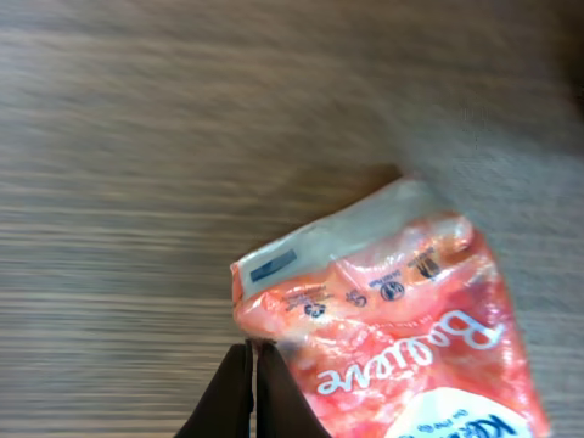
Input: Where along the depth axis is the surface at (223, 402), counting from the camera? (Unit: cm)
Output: 6.4 cm
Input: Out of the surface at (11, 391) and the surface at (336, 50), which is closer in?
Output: The surface at (336, 50)
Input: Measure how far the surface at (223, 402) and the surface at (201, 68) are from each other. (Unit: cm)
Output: 6.9 cm
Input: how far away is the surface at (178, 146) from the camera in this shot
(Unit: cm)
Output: 9.4 cm
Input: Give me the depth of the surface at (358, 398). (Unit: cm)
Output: 10.0 cm
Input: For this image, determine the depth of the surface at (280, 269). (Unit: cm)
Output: 9.4 cm
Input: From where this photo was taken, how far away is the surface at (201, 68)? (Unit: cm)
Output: 8.8 cm
